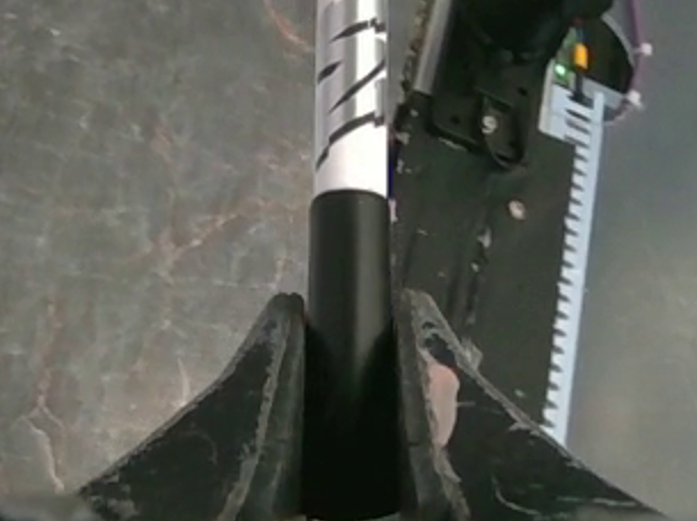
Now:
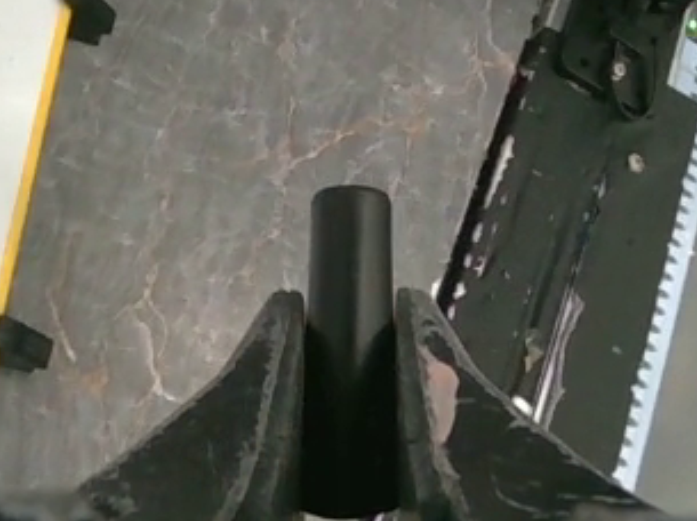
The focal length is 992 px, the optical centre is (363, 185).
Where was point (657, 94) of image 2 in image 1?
[530, 141]
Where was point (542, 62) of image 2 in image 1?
[416, 125]
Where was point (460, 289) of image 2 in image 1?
hidden
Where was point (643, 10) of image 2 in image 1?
[506, 63]
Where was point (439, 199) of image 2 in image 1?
hidden
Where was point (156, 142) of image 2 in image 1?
[38, 250]
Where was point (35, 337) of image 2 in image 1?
out of view
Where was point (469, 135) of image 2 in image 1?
hidden
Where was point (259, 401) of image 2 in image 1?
on the gripper
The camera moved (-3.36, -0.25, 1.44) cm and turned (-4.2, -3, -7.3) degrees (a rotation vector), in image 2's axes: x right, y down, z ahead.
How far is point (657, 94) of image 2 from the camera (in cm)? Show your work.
Same point in image 1: (530, 141)
Lens distortion: small
With the camera's turn undone = (530, 141) rotated by (4.2, 3, 7.3) degrees = (594, 92)
Parallax in x = 594 - 657 = -63 px
Pixels from centre = 594 - 363 = 231 px
Depth = (focal length * move right - pixels from centre * move ahead) / parallax = (992 * (-3.36) - 231 * 1.44) / (-63) = (-3333.12 - 332.64) / (-63) = -3665.76 / (-63) = 58.2 cm
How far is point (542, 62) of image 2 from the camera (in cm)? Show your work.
Same point in image 1: (416, 125)
Lens distortion: small
With the camera's turn undone = (416, 125) rotated by (4.2, 3, 7.3) degrees = (481, 62)
Parallax in x = 481 - 542 = -61 px
Pixels from centre = 481 - 363 = 118 px
Depth = (focal length * move right - pixels from centre * move ahead) / parallax = (992 * (-3.36) - 118 * 1.44) / (-61) = (-3333.12 - 169.92) / (-61) = -3503.04 / (-61) = 57.4 cm
